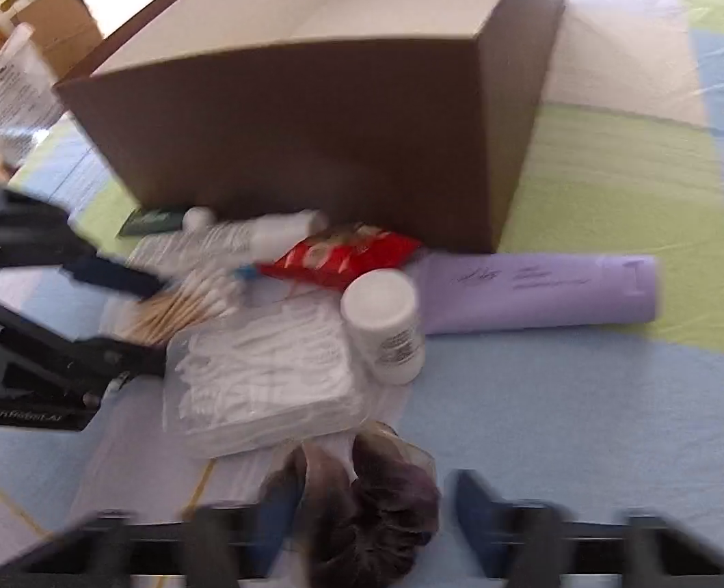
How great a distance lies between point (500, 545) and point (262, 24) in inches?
17.42

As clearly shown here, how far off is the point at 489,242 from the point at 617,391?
8.8 cm

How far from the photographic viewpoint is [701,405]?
0.573 ft

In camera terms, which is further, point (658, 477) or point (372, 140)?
point (372, 140)

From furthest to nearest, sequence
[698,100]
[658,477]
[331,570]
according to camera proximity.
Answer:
1. [698,100]
2. [658,477]
3. [331,570]

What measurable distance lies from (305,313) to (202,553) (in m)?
0.149

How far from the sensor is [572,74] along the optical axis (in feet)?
1.061

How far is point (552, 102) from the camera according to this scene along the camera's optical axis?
1.009 ft

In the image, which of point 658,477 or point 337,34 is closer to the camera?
point 658,477

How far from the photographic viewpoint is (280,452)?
207mm

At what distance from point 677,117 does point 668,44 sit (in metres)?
0.116

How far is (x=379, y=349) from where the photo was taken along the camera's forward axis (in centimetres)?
18.9

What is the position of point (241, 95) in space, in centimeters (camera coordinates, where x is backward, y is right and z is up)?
(-20.6, -5.2, 8.7)

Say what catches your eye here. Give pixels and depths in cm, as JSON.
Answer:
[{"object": "scrunchie", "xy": [371, 526], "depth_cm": 12.7}]

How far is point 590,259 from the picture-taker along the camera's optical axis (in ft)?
0.652

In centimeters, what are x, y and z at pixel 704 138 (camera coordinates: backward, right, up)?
(-26.4, 21.6, 10.7)

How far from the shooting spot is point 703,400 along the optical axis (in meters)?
0.176

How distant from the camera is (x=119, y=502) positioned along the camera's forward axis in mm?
207
